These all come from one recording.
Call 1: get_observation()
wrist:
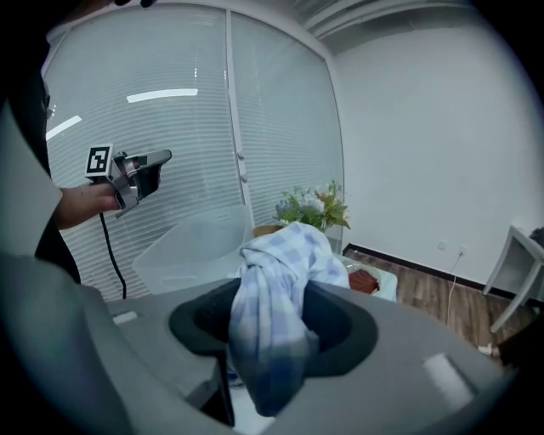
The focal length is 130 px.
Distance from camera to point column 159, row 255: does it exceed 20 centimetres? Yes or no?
Yes
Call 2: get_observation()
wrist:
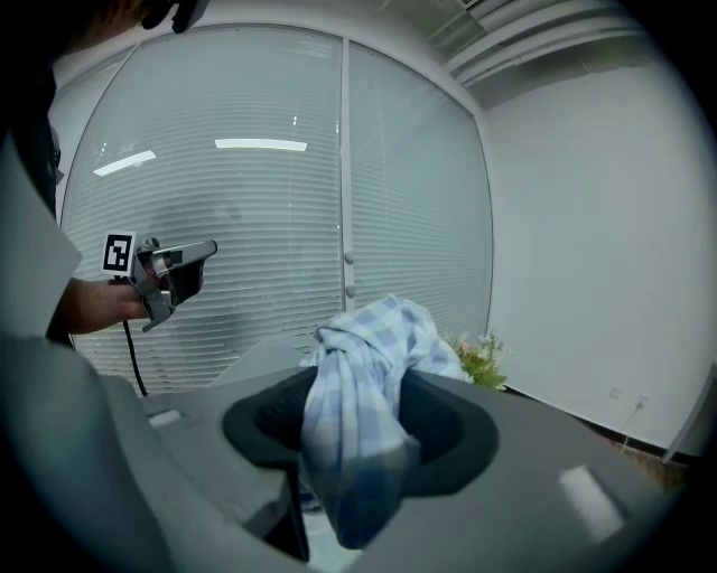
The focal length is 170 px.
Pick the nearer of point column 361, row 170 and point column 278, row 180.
Point column 278, row 180 is closer to the camera.
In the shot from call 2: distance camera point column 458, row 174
Around 79.9 centimetres.
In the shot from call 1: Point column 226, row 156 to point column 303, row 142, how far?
About 58.0 centimetres, straight-line.
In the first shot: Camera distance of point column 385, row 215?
It's about 110.7 centimetres away.
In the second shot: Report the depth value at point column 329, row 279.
Approximately 53.3 centimetres.
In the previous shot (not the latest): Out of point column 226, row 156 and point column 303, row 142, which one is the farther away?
Point column 303, row 142 lies farther out.
